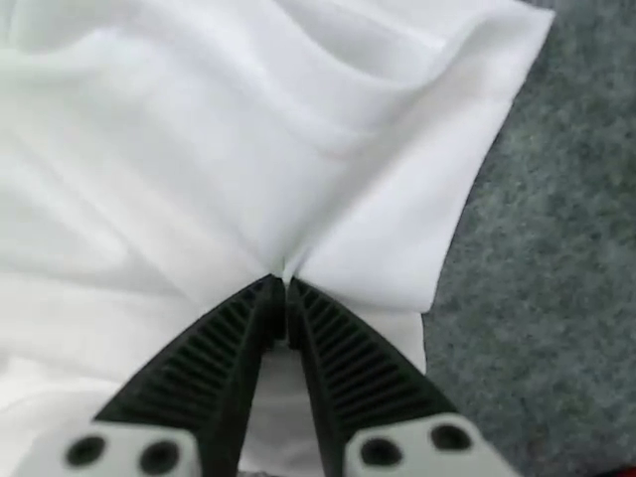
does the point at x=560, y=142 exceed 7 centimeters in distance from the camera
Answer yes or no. Yes.
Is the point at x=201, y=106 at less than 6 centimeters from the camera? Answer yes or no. No.
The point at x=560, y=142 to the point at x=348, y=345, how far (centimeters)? It's about 7.0 centimeters.
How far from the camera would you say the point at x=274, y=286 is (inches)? 4.6 inches.
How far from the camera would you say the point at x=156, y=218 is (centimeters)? The point at x=156, y=218 sits about 11.3 centimeters away.
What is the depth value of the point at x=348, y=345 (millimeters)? Estimated at 101 millimeters.
